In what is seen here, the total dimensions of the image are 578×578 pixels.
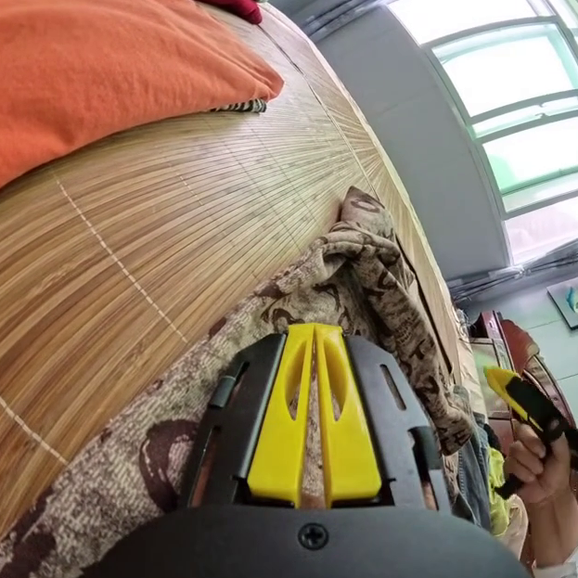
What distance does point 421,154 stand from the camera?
85.88 inches

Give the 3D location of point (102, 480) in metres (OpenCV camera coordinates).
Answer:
(-0.073, 0.067, 0.066)

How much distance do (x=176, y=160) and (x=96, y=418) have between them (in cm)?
18.0

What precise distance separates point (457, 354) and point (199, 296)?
174.0 cm

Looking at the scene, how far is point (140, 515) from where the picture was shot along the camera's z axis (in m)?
0.068

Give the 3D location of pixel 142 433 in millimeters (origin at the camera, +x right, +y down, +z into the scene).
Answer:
(-66, 60, 92)

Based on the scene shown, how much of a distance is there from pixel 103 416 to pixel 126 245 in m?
0.088

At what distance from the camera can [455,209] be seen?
90.59 inches

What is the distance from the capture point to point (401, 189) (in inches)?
60.23

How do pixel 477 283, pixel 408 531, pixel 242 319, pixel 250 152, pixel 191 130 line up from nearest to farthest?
pixel 408 531 → pixel 242 319 → pixel 191 130 → pixel 250 152 → pixel 477 283

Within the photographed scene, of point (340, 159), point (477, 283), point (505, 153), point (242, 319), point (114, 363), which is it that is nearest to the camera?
point (114, 363)

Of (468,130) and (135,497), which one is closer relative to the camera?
(135,497)

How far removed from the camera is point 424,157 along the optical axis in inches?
86.06

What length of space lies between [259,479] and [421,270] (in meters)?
1.073

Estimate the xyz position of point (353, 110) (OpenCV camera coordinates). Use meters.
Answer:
(0.329, -0.994, 1.257)

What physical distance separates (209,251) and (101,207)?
7.6 centimetres

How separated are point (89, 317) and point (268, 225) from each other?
175mm

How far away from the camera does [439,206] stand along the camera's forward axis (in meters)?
2.352

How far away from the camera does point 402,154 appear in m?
2.256

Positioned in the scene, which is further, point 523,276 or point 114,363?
point 523,276

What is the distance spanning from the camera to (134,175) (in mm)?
149

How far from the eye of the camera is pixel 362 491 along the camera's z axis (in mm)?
52

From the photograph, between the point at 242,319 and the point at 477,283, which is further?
the point at 477,283
